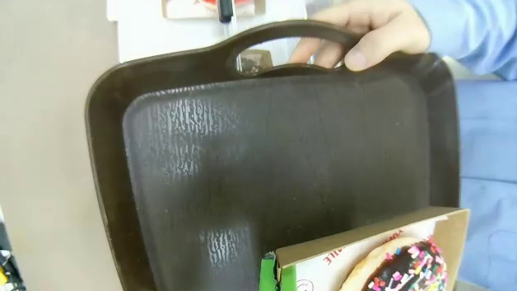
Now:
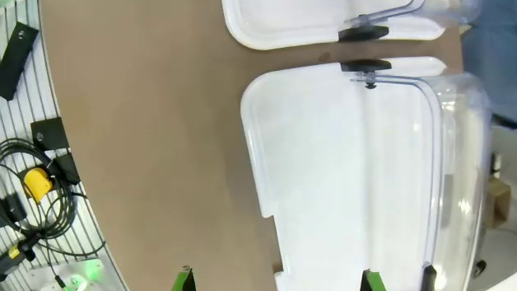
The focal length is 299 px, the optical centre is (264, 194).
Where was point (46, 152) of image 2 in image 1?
[2, 252]
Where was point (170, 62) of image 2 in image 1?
[87, 212]
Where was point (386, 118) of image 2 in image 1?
hidden
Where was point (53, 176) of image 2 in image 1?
[8, 272]
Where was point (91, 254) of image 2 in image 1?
out of view
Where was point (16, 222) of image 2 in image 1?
out of view
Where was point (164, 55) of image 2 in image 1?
[82, 206]
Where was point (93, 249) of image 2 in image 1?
out of view
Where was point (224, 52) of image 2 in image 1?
hidden
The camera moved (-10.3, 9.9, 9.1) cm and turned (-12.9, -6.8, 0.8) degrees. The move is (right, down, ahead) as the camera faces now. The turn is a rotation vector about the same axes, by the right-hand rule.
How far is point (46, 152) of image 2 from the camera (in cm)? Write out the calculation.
Same point in image 1: (2, 252)
Lens distortion: too large to triangulate
Depth by eye ~ 46.3 cm
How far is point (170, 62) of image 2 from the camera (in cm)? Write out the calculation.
Same point in image 1: (87, 212)
Lens distortion: too large to triangulate
Depth by eye ~ 32.5 cm
